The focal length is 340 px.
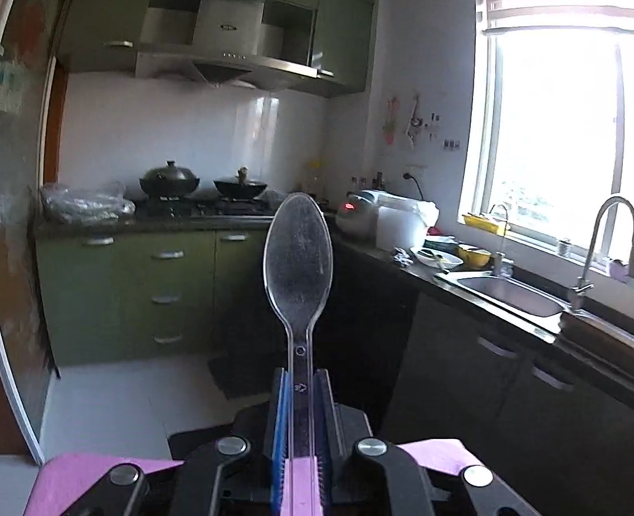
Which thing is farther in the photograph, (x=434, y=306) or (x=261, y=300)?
(x=261, y=300)

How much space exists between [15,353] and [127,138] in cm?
131.8

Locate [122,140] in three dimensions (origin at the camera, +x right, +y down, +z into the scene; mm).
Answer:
(-1093, -706, 1657)

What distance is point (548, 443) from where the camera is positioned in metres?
0.606

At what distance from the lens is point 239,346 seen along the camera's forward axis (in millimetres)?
1805

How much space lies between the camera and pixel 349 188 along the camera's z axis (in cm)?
208.0

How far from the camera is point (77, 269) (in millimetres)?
1267

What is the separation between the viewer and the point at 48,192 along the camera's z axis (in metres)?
1.194

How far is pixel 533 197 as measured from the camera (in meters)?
1.318

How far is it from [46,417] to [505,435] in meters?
1.746

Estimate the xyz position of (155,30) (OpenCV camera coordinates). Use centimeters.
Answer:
(-90.8, -137.3, 152.3)

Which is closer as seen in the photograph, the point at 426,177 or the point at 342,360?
the point at 342,360

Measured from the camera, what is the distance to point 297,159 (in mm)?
2278

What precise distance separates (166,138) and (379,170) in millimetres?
1262

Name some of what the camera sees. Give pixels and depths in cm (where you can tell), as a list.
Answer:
- range hood (224,62): 147.6 cm
- window (609,154)
- dark counter (527,280): 120.1 cm

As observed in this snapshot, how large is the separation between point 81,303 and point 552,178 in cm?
220.9

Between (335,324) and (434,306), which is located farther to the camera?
(335,324)

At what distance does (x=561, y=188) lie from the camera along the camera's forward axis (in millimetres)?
1190
